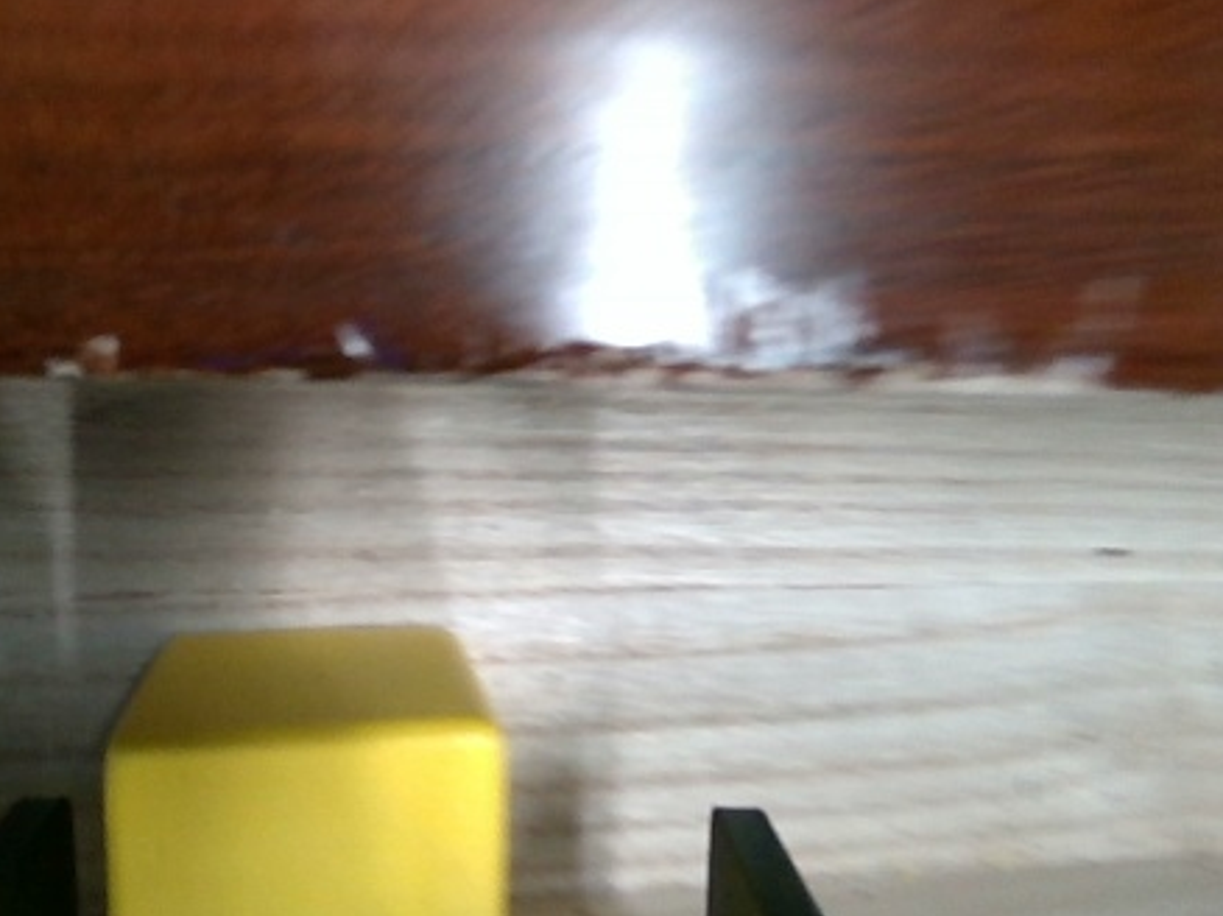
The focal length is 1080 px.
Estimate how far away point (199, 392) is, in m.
0.17
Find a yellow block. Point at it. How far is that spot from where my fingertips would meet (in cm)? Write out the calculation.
Where the fingertips would meet: at (401, 833), depth: about 16.4 cm
Yellow block: at (308, 800), depth: about 12.6 cm
Forward = object depth - fingertip depth = 12.6 - 16.4 = -3.8 cm
Right of the fingertips: about -0.8 cm
Down from the fingertips: about -1.8 cm
Distance = sqrt(forward^2 + right^2 + down^2) = sqrt((-3.8)^2 + (-0.8)^2 + (-1.8)^2) = 4.3 cm
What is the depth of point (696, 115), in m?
0.09
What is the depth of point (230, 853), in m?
0.12
